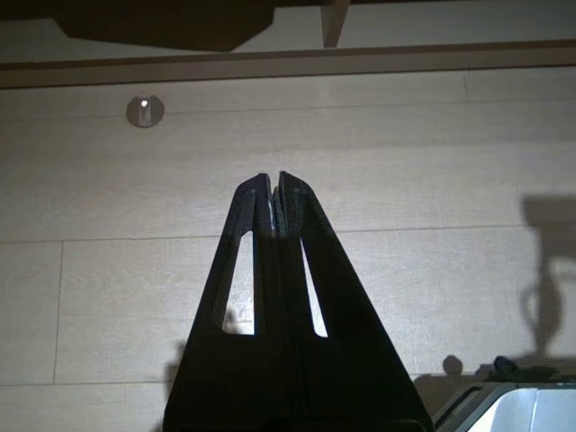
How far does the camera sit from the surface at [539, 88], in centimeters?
79.4 centimeters
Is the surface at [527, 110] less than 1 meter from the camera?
Yes
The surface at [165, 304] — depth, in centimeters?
67.1 centimeters
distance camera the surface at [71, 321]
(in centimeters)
65.4 centimeters
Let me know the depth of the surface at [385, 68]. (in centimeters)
76.2 centimeters
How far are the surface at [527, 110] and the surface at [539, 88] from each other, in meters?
0.042 meters
